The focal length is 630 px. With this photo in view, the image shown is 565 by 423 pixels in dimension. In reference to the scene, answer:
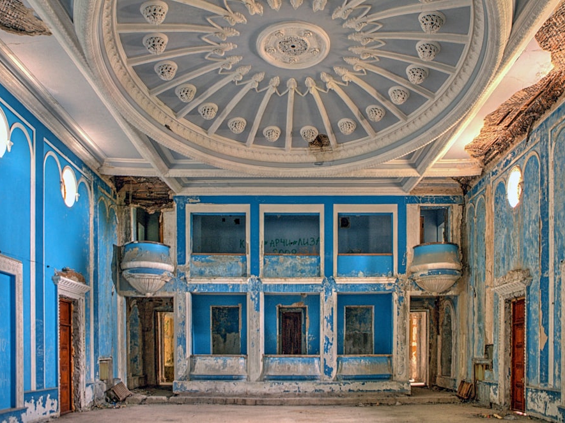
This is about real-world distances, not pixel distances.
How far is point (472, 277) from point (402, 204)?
2712 mm

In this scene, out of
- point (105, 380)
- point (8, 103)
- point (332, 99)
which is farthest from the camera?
point (105, 380)

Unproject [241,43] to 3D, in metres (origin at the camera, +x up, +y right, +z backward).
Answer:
(2.70, -0.66, -10.06)

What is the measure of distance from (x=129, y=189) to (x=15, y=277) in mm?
7151

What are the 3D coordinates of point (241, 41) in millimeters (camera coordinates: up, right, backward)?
(2712, -655, -9996)

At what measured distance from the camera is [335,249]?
1678 cm

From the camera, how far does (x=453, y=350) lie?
16947 mm

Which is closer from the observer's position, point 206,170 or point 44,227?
point 44,227

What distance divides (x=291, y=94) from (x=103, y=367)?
793cm

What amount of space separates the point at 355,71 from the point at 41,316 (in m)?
6.98

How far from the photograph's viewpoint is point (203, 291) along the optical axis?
16.6 m

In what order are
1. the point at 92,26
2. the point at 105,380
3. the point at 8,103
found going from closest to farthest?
the point at 92,26 → the point at 8,103 → the point at 105,380

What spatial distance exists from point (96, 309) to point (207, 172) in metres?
4.07

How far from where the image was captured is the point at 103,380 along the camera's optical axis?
1488cm

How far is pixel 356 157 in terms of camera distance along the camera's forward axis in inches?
549

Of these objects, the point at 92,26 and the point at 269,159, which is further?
the point at 269,159

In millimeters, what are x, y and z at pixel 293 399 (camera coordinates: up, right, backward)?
(-4596, 273, -15310)

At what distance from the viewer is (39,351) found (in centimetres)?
1091

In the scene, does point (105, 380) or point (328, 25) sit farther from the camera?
point (105, 380)

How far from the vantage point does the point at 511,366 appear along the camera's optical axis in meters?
12.8

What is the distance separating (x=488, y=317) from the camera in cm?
1410

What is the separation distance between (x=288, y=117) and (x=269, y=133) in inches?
29.7

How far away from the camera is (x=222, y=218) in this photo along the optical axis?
59.4ft
